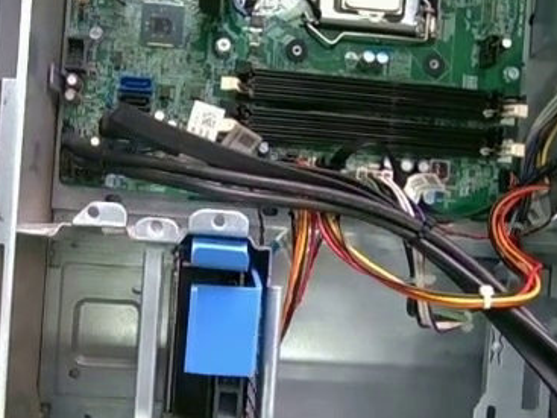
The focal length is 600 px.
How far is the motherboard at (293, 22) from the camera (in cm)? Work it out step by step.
Physical span ≈ 24.6 cm
Edge pixels: (68, 7), (524, 39)
Apparent span = sqrt((524 - 68)^2 + (39 - 7)^2) = 457 px
Depth = focal length * physical span / apparent span = 600 * 24.6 / 457 = 32.3 cm
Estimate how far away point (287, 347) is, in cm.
33.4
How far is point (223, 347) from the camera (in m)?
0.175
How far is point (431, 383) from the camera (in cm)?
34.3
